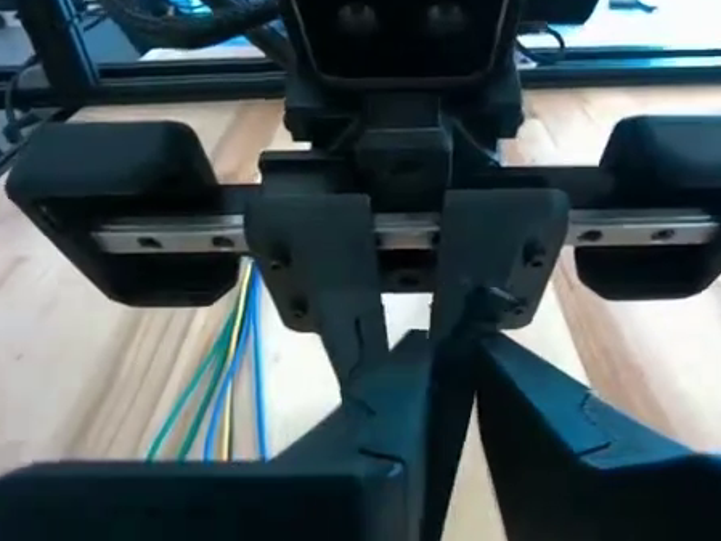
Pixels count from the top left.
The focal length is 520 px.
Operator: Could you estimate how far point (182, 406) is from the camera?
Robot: ~0.234 m
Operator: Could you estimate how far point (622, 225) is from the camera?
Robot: ~0.124 m
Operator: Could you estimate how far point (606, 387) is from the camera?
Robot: ~0.218 m
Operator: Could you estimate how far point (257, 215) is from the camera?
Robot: ~0.118 m
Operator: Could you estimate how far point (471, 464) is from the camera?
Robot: ~0.197 m
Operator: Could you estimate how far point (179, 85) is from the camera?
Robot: ~0.508 m
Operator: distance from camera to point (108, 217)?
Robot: ~0.137 m
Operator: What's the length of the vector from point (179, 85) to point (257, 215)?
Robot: ~0.446 m
